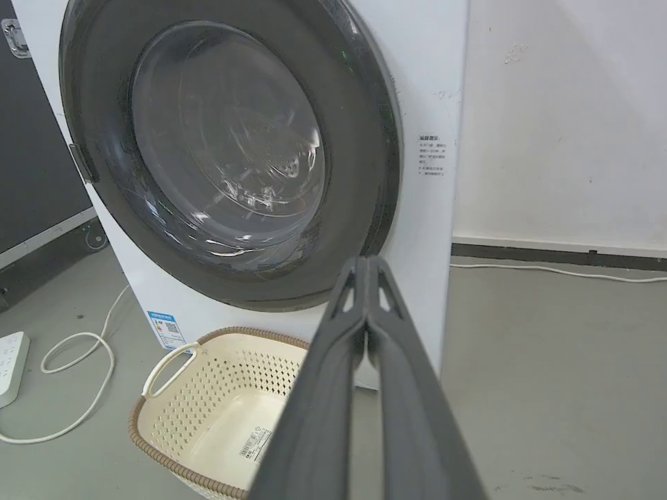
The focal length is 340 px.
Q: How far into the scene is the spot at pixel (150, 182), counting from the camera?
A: 55.5 centimeters
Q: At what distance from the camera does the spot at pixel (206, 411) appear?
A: 65.1 centimeters
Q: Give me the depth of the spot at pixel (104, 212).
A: 62.4 centimeters
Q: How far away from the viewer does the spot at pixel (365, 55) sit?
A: 31.9 centimeters
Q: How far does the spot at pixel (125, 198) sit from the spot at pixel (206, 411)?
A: 40.6 centimeters
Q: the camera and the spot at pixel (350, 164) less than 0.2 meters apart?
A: no
